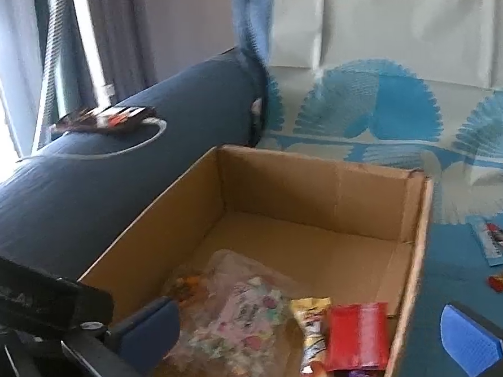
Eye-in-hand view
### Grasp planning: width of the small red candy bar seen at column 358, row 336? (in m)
Somewhere near 0.054 m.

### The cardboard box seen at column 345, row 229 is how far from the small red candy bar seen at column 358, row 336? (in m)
I'd say 0.200 m.

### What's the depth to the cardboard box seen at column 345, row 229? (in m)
Somewhere near 0.553 m.

